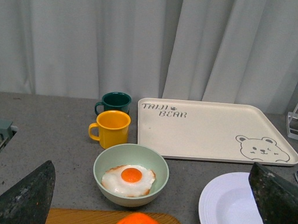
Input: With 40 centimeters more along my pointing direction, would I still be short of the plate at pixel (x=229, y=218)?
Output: nope
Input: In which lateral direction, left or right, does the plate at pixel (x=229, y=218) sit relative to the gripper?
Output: right
